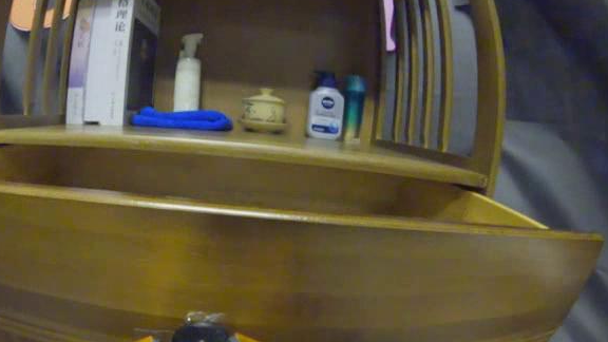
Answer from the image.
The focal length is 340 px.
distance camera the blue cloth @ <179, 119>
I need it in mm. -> About 454 millimetres
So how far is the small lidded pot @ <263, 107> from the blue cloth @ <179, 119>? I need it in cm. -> About 14.3 centimetres
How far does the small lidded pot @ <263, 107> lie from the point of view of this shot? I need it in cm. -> About 53.9 centimetres
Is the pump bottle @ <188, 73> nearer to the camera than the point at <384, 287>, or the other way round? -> The point at <384, 287>
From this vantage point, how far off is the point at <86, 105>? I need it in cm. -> About 41.6 centimetres
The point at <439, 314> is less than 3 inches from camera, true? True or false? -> False
